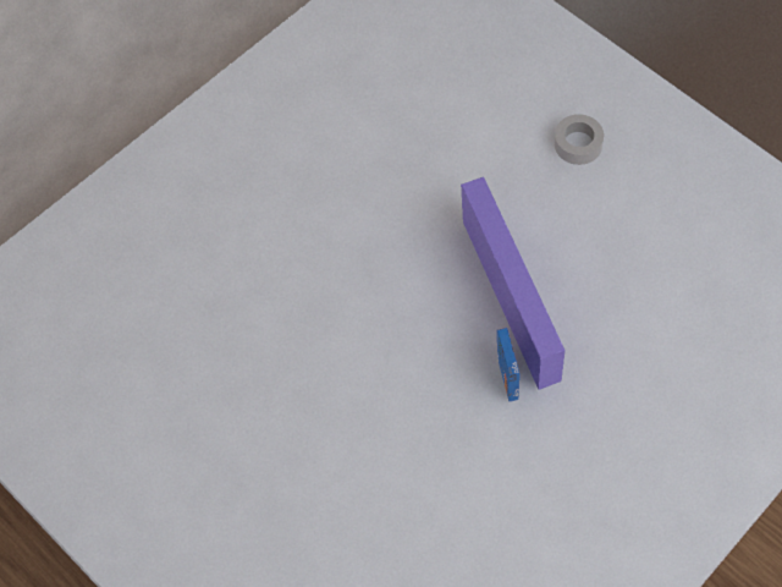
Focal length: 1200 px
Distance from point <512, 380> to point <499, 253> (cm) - 12.5 centimeters
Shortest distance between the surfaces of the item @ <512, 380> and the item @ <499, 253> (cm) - 1.4 centimeters
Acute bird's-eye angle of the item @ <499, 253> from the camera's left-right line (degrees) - 70°
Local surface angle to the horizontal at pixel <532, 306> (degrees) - 0°
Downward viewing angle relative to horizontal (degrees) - 63°
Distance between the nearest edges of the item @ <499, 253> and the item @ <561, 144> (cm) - 10.8 centimeters
